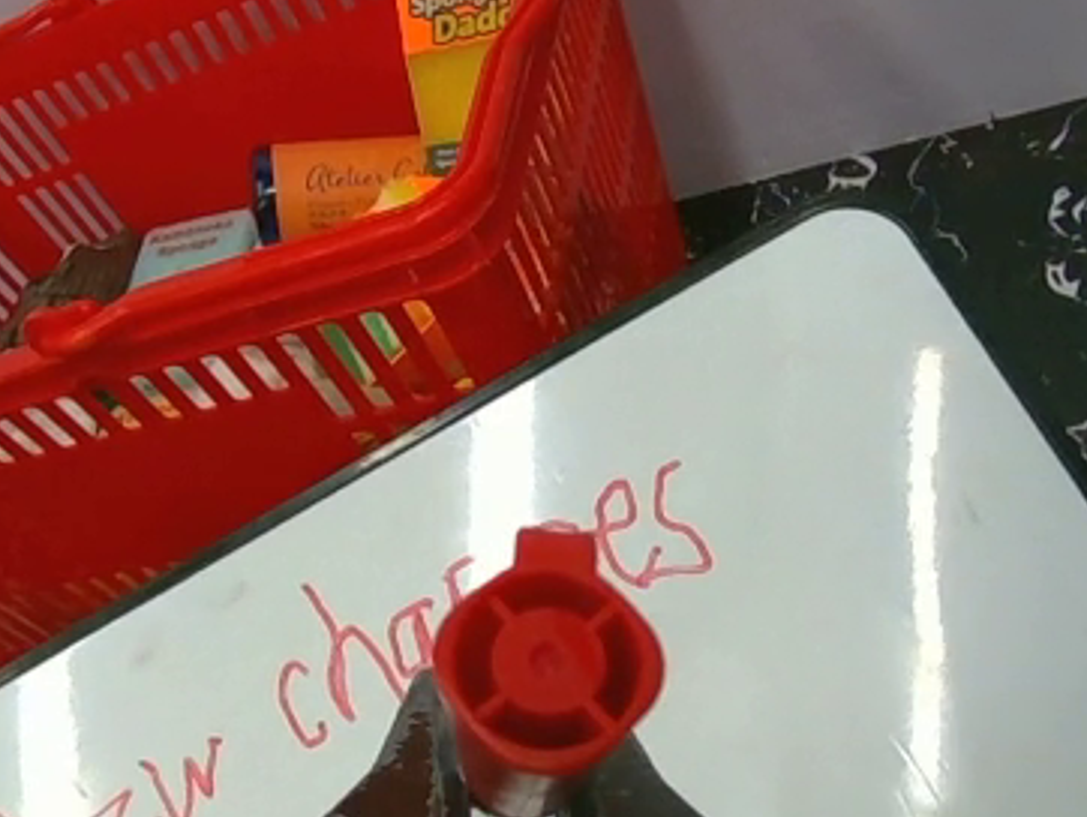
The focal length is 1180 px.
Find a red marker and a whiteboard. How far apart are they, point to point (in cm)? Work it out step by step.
Red marker: pixel (545, 659), depth ≈ 8.1 cm
Whiteboard: pixel (932, 698), depth ≈ 28.6 cm
Gap across the image ≈ 9.9 cm
Depth gap = 28.6 - 8.1 = 20.5 cm
Straight-line distance = √(gap across the image² + depth gap²) = √(9.9² + 20.5²) = 22.8 cm
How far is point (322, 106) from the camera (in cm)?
62.5
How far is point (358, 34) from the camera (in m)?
0.591
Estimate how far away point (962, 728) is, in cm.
28.0
